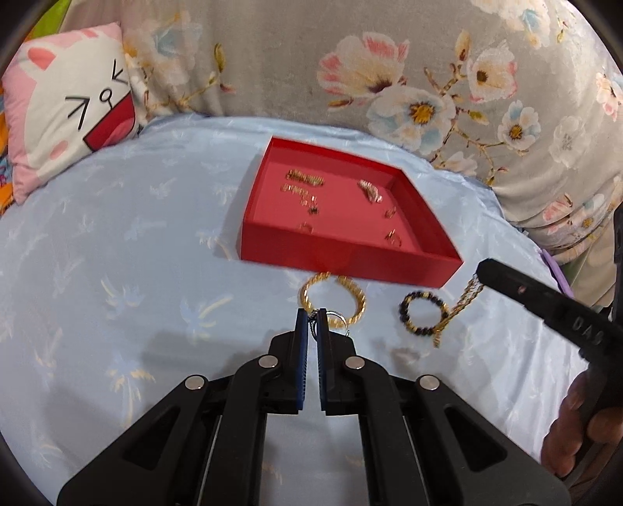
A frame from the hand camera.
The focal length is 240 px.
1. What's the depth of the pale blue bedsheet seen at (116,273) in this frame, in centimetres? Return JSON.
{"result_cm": 16.6}
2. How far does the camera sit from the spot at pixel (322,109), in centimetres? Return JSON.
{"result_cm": 47.9}
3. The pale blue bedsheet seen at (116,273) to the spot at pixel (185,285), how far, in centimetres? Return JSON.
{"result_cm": 7.4}
